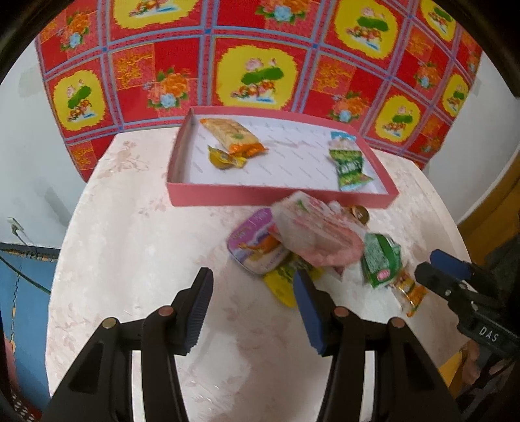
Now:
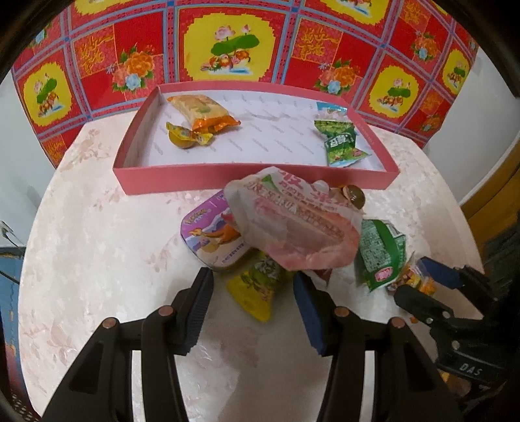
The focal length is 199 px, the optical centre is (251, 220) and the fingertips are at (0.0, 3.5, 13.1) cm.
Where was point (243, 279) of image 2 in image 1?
[279, 272]
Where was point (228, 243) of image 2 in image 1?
[269, 253]
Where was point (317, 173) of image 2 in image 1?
[332, 196]
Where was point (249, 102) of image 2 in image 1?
[272, 129]
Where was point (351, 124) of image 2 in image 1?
[359, 152]
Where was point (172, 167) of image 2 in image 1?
[220, 186]
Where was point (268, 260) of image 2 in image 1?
[299, 260]
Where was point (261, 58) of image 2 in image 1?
[284, 89]
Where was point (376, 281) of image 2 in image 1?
[377, 280]
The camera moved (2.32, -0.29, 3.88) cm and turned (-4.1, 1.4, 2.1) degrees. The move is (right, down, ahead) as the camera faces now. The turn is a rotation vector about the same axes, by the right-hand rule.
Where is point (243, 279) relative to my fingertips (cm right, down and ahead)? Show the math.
In image 1: (279, 272)
Lens distortion: too large to triangulate
Depth ≈ 11.6 cm
Right of the camera = (x − centre x) × depth ÷ focal length = (243 − 251) × 11.6 ÷ 199 = -0.5 cm
Down from the camera = (y − centre y) × depth ÷ focal length = (279 − 220) × 11.6 ÷ 199 = 3.4 cm
Offset = (right, down, depth) − fingertips = (-0.5, 3.4, 11.6) − (0.0, 3.5, 13.1) = (-0.5, -0.1, -1.5) cm
Would closing now pinch that exact spot? yes
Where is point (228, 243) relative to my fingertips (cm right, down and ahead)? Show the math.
In image 1: (269, 253)
Lens distortion: small
Corrected for the turn = (269, 253) rotated by (4.1, -1.4, -2.1) degrees = (265, 238)
Shift in x = 265 − 228 = 37 px
Pixels from centre = 265 − 251 = 14 px
Depth = (focal length × move right − pixels from centre × move ahead) ÷ shift = (199 × 2.32 − 14 × 3.88) ÷ 37 = (461.68 − 54.32) ÷ 37 = 407.36 ÷ 37 = 11.0 cm
Right of the camera = (x − centre x) × depth ÷ focal length = (228 − 251) × 11.0 ÷ 199 = -1.3 cm
Down from the camera = (y − centre y) × depth ÷ focal length = (243 − 220) × 11.0 ÷ 199 = 1.3 cm
Offset = (right, down, depth) − fingertips = (-1.3, 1.3, 11.0) − (0.0, 3.5, 13.1) = (-1.3, -2.2, -2.1) cm
Would closing now pinch that exact spot? no
